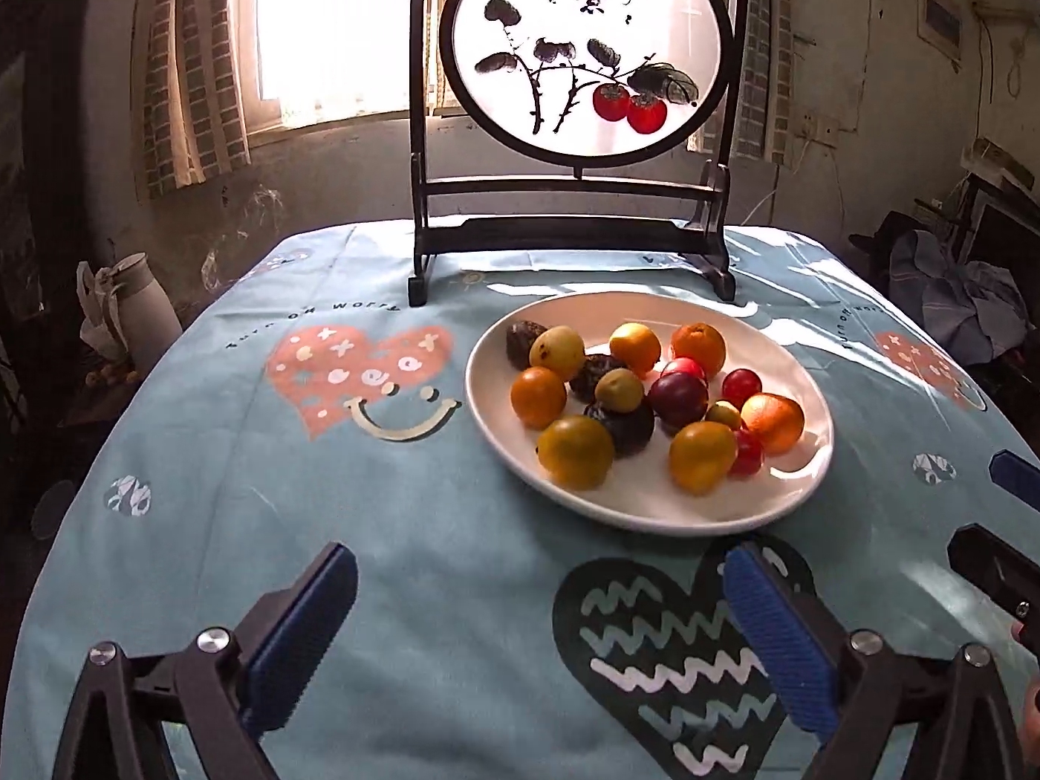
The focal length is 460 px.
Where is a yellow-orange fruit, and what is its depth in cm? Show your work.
Location: (558, 351)
Opposite edges: (536, 340), (584, 363)
Apparent span = sqrt((584 - 536)^2 + (363 - 340)^2) = 53 px
Actual span: about 3.5 cm
Distance from the camera = focal length * actual span / apparent span = 460 * 3.5 / 53 = 30.4 cm
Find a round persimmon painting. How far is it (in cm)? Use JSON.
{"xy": [586, 53], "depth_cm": 35.4}
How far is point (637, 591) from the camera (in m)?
0.215
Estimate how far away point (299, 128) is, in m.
0.814
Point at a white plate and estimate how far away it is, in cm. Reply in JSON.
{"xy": [688, 526], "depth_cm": 20.2}
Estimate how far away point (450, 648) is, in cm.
18.8
